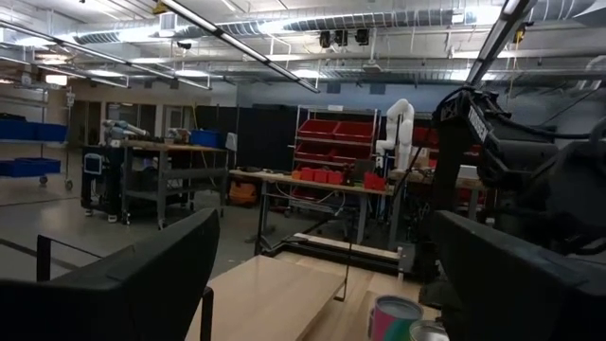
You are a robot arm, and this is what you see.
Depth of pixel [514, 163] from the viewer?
31.1 cm
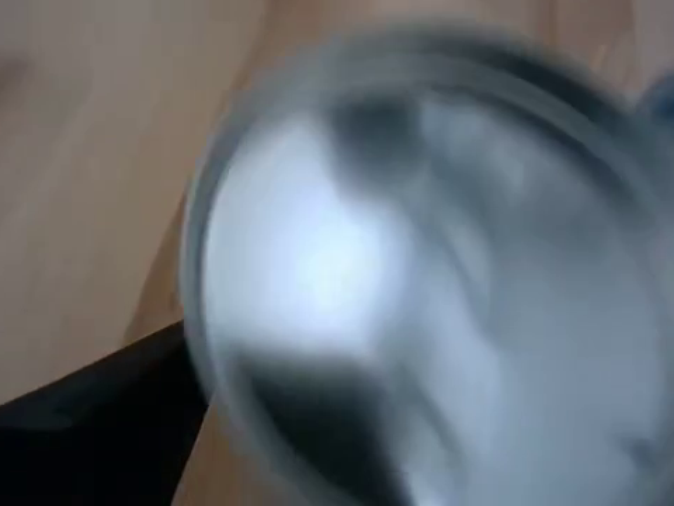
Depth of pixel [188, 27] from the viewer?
18.0 cm
